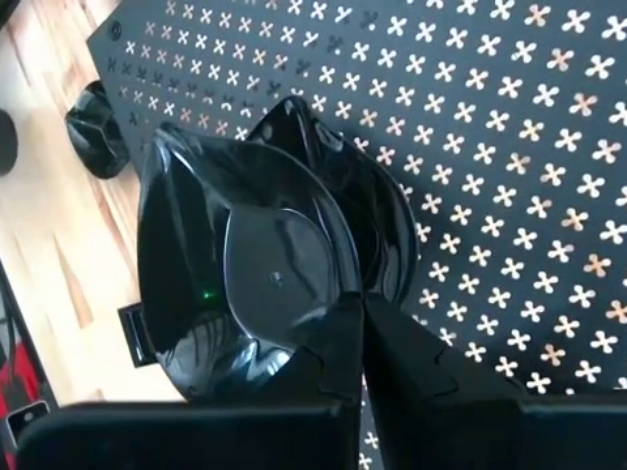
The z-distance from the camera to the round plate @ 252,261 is 12.8 centimetres.
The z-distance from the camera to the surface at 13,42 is 48.9 centimetres.
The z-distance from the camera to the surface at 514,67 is 13.5 centimetres.
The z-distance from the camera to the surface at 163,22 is 20.5 centimetres.
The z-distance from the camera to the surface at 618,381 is 13.0 centimetres.
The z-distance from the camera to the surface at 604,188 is 12.7 centimetres.
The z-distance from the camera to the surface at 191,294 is 13.3 centimetres.
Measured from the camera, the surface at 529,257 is 13.9 centimetres away.
